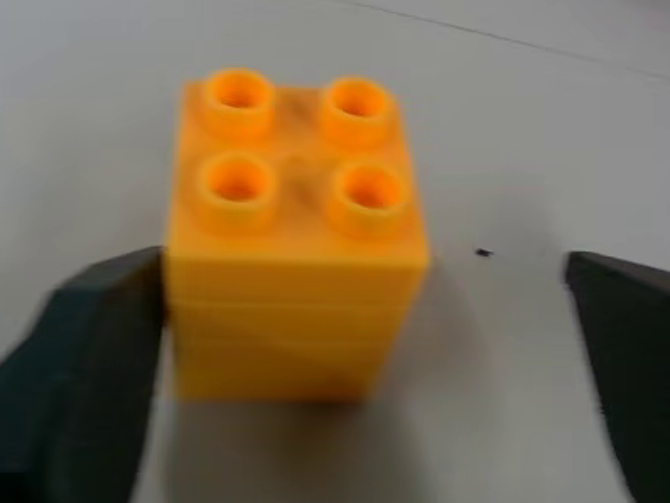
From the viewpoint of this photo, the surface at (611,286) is 93 mm away.
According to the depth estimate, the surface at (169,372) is 106 mm from the camera.
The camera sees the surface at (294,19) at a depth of 174 mm.
